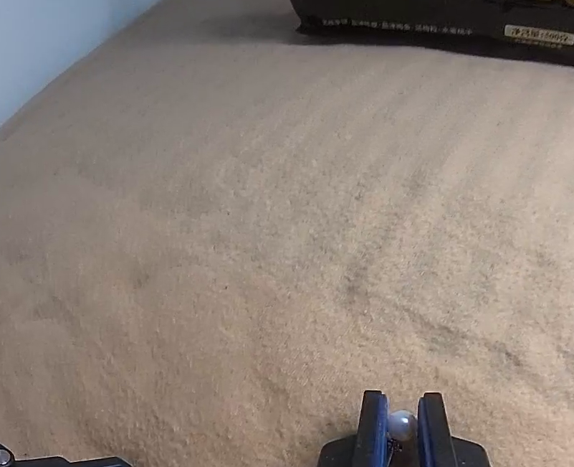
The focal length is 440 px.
Compute the norm of the vector from pixel 436,250 to pixel 421,175. Give it in inches. Number only.
=> 1.7
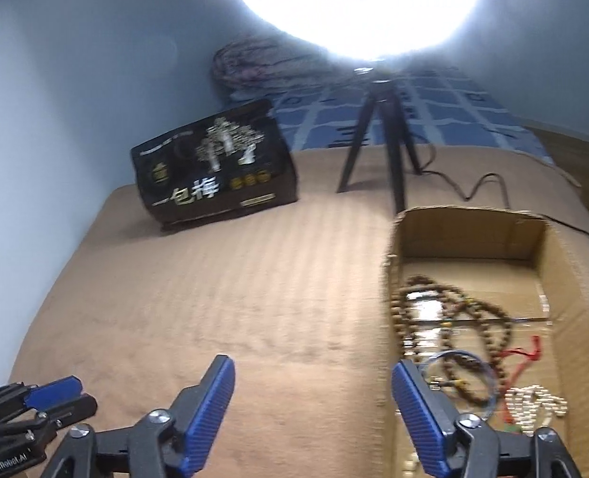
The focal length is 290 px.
Compute the norm of the vector from pixel 405,202 to pixel 350,396. Give it in inches. Number only.
=> 9.1
